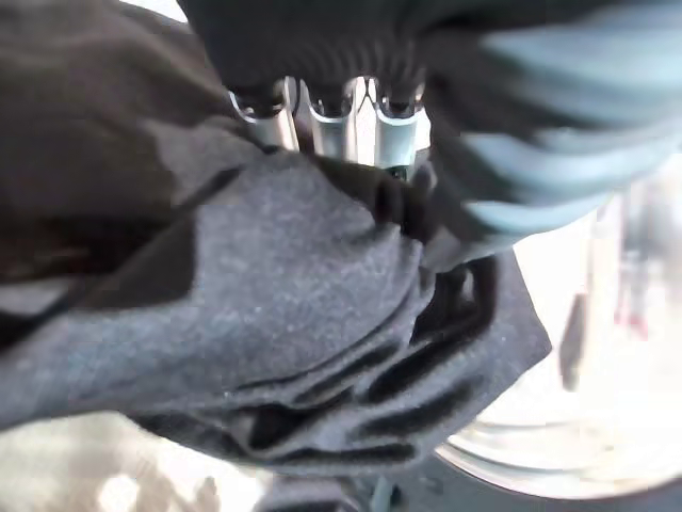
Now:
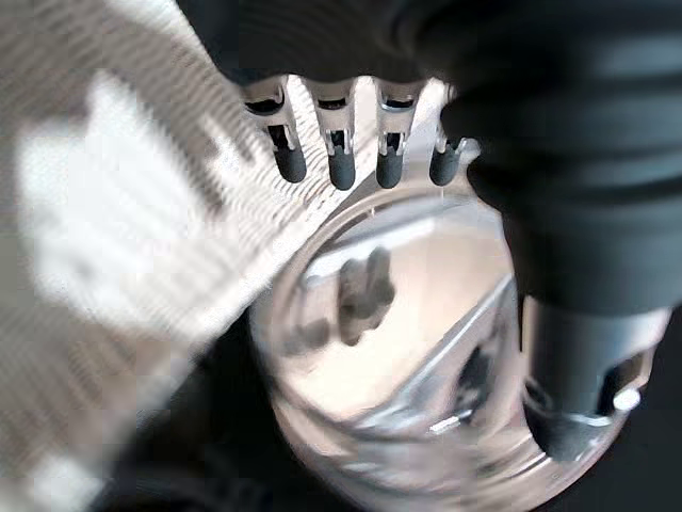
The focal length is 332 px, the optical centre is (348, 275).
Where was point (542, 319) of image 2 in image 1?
on the gripper
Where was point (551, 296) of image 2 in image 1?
on the gripper
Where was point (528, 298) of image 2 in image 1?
on the gripper
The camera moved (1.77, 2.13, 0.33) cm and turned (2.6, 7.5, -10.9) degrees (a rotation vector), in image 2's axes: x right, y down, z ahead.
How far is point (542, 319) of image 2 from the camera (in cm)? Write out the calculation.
In image 1: it moves with the camera, so can't triangulate
Depth ≈ 7.0 cm
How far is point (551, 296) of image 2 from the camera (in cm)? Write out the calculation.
In image 1: it moves with the camera, so can't triangulate
Depth ≈ 6.6 cm
